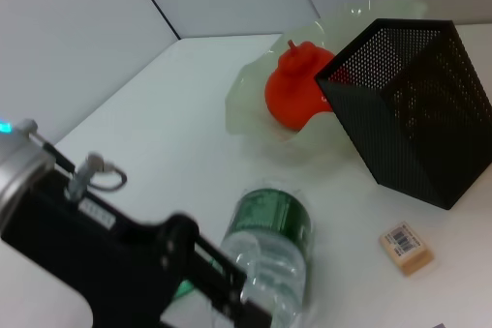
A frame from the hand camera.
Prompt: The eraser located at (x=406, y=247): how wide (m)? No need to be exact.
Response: The eraser located at (x=406, y=247): about 0.02 m.

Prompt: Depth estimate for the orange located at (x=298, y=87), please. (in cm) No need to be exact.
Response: About 57 cm from the camera.

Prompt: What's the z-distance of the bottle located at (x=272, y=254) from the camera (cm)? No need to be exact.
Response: It's roughly 38 cm from the lens.

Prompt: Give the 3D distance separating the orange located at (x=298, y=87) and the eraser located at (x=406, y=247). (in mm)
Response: Around 219 mm.

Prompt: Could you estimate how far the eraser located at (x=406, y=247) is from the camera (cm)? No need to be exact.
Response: Close to 38 cm.

